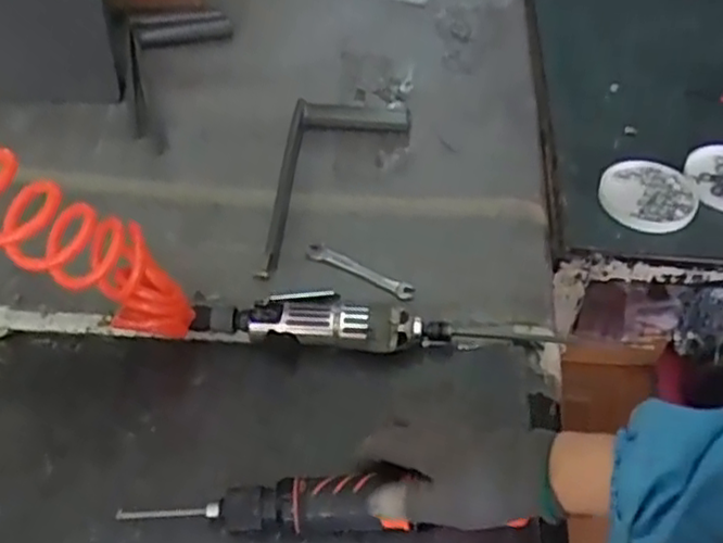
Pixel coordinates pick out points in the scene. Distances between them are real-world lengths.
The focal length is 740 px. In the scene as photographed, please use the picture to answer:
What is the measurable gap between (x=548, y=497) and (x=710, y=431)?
110 millimetres

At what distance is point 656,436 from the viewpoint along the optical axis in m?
0.450

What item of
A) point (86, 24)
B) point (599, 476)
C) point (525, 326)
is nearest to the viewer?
point (599, 476)

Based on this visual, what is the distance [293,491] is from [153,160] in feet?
1.709

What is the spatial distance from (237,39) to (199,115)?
0.219 m

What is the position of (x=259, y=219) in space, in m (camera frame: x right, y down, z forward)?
(-0.114, -0.058, 0.832)

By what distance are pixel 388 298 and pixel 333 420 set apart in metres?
0.170

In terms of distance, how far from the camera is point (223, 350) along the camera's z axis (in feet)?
2.307

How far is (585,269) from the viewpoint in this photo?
0.802 m

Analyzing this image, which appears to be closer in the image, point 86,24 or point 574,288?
point 574,288

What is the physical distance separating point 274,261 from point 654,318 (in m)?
0.671

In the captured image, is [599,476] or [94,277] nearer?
[599,476]

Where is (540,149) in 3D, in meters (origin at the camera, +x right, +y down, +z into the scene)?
(0.226, -0.154, 0.940)

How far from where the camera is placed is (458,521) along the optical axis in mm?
508

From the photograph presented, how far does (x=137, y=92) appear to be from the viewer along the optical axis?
968 millimetres

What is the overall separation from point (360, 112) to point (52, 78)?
0.417m

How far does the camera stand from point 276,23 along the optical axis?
1.420 m

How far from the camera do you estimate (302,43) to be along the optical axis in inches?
55.74

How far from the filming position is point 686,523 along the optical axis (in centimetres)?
43.3

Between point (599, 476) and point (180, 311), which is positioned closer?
point (599, 476)

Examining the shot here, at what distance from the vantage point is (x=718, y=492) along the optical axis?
0.423 m

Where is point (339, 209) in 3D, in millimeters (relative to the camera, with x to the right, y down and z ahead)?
(-26, -72, 857)

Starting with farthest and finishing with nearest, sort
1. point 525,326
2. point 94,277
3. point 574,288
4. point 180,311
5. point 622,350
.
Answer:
point 622,350 → point 574,288 → point 525,326 → point 180,311 → point 94,277
